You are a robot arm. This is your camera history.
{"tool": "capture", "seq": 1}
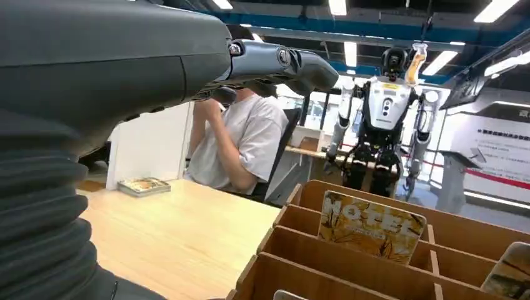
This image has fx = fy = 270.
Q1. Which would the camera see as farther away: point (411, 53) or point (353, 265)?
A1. Point (411, 53).

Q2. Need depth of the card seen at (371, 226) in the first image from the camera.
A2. About 13.6 cm.

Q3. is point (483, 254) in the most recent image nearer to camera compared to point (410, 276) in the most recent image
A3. Nope.

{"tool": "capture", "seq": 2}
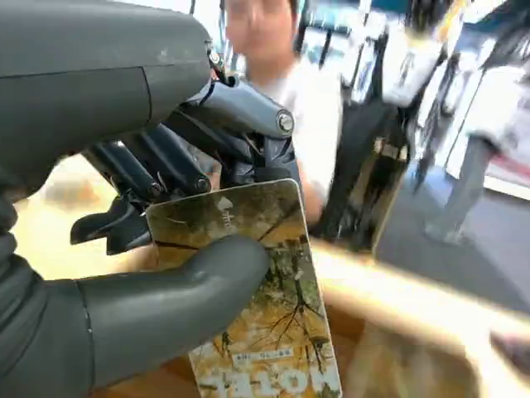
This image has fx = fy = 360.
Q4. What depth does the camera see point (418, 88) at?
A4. About 181.2 cm.

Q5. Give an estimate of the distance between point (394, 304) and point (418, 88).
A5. About 160.1 cm.

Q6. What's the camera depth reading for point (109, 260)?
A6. About 40.9 cm.

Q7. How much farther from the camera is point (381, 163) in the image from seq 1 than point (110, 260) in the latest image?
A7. 151.7 cm.

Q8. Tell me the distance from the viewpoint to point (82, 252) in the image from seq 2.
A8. About 40.9 cm.

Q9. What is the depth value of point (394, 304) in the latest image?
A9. About 49.1 cm.

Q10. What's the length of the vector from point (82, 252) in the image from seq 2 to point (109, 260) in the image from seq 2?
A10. About 3.3 cm.

